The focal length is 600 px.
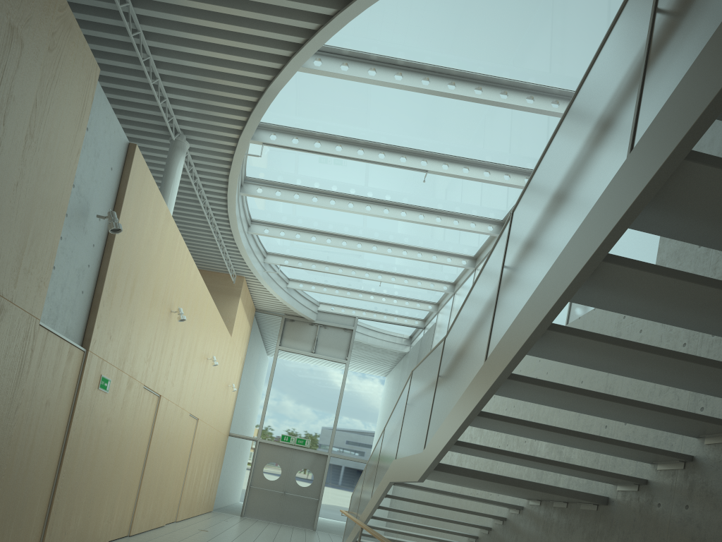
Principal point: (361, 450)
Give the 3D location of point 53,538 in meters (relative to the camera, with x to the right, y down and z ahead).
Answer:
(-2.93, 0.84, 5.71)

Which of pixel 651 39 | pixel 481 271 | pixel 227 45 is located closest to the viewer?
pixel 651 39

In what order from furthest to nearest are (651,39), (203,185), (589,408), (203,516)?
1. (203,516)
2. (203,185)
3. (589,408)
4. (651,39)

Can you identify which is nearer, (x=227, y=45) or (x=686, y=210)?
(x=686, y=210)

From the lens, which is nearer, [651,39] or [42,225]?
[651,39]

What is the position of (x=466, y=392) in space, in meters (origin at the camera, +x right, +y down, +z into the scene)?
(0.68, -0.37, 3.87)

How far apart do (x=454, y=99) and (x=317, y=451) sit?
34.6 ft

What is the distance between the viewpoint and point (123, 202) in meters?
5.77

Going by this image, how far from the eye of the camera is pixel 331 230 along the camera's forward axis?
11487mm

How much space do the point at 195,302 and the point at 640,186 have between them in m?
8.37

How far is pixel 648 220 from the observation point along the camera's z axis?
234 centimetres

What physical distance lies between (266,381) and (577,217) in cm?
1436

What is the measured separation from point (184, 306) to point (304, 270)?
585 centimetres

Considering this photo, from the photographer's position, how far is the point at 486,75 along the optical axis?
6.59 metres

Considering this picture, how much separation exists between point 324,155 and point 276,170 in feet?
4.63

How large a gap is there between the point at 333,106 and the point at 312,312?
9082 mm

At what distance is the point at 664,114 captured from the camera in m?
1.96

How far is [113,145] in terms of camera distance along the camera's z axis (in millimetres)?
5444

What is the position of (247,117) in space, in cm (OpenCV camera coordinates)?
(-134, -395, 712)

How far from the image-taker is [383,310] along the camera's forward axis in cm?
1665

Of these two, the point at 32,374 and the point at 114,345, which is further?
the point at 114,345

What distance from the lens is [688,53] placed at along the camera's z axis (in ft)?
6.30

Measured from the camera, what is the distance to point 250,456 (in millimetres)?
16333
